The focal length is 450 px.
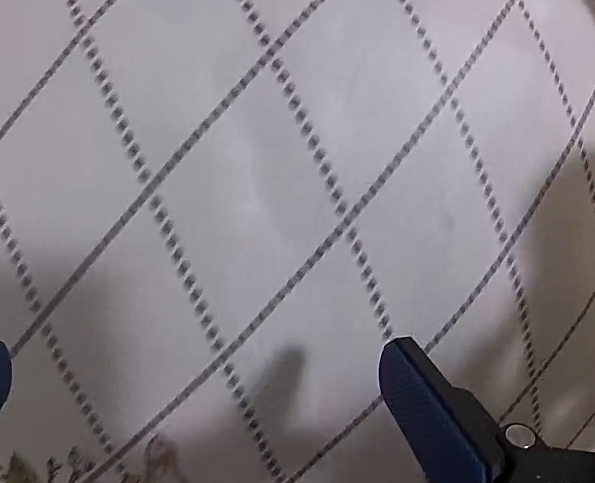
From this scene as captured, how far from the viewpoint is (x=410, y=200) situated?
160mm

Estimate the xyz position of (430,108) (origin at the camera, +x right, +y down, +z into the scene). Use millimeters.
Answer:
(51, -47, 158)

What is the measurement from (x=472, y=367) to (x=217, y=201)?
0.121 metres

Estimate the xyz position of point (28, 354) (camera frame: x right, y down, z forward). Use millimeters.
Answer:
(-100, 46, 146)

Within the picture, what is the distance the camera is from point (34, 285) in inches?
5.65

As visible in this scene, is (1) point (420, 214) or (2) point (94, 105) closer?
(2) point (94, 105)

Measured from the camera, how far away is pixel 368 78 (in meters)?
0.153

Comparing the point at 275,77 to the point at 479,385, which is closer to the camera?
the point at 275,77

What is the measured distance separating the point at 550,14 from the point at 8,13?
23.3cm

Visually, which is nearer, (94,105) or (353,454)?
(94,105)

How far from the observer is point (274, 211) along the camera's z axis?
0.502ft

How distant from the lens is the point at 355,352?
0.162 metres

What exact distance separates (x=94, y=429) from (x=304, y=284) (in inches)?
3.88

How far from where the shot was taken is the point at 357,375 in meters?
0.163

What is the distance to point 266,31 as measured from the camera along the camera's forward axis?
147 mm

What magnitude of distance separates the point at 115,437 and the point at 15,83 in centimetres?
14.3

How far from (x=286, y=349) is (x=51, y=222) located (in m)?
0.096

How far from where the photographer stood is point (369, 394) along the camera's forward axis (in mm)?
165

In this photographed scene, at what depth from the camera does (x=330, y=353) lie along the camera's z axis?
0.527ft

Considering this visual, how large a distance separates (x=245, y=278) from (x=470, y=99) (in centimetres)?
10.9

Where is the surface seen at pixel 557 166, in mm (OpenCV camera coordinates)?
(114, -29, 169)
